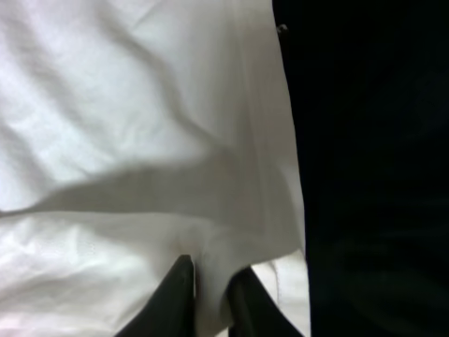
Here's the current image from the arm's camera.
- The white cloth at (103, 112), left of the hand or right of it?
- Left.
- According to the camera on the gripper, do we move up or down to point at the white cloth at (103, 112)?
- Up.
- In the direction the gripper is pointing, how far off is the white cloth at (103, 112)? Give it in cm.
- Roughly 9.5 cm.
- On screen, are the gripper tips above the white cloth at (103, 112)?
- No.
